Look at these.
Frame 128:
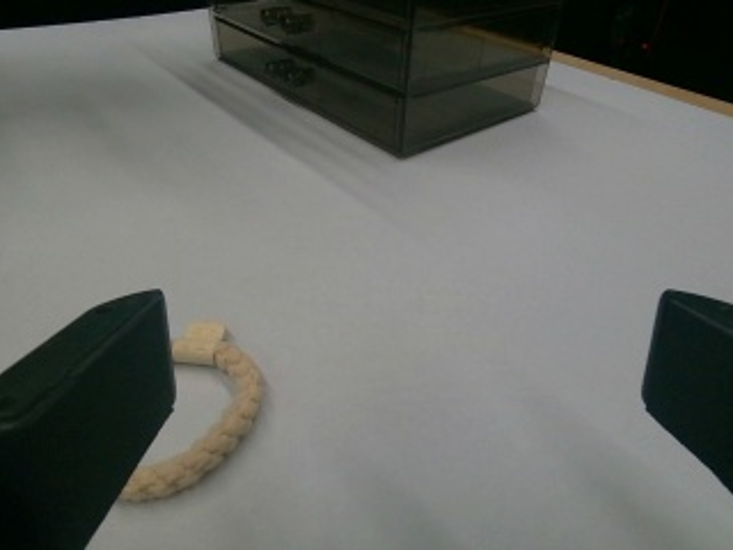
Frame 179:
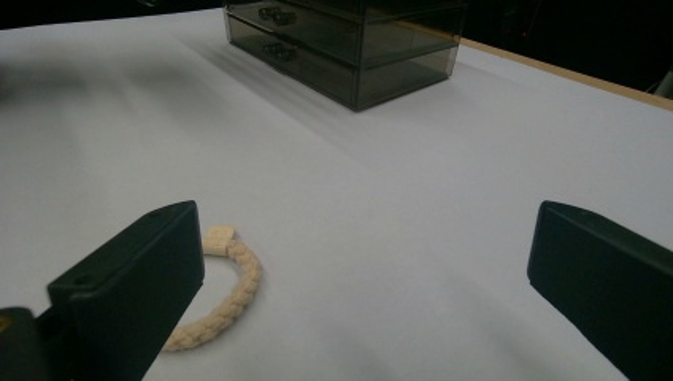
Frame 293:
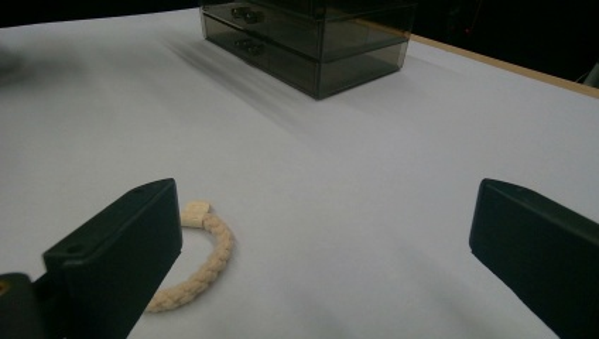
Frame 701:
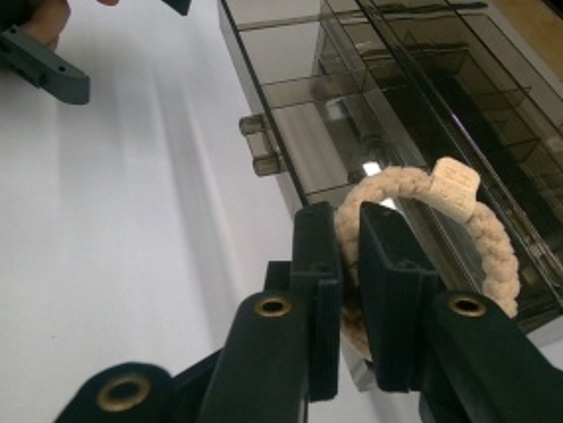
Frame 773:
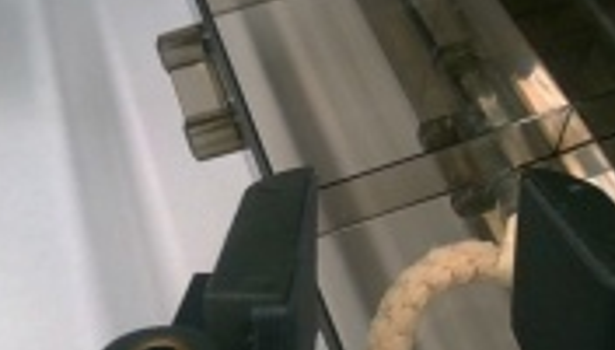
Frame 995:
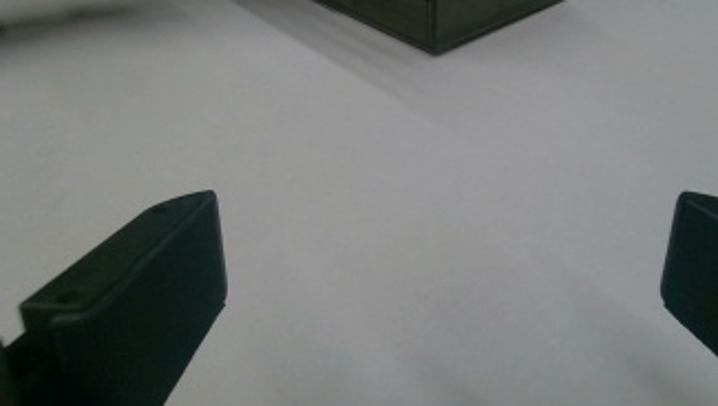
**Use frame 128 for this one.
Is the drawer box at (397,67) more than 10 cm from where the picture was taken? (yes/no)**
yes

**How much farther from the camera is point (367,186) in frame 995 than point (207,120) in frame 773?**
4.2 cm

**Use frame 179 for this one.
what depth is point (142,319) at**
6.3 cm

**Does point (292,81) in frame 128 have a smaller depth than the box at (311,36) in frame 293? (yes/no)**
no

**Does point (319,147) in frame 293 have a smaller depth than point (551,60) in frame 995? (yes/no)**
yes

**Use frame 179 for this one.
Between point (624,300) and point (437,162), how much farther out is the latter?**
16.5 cm

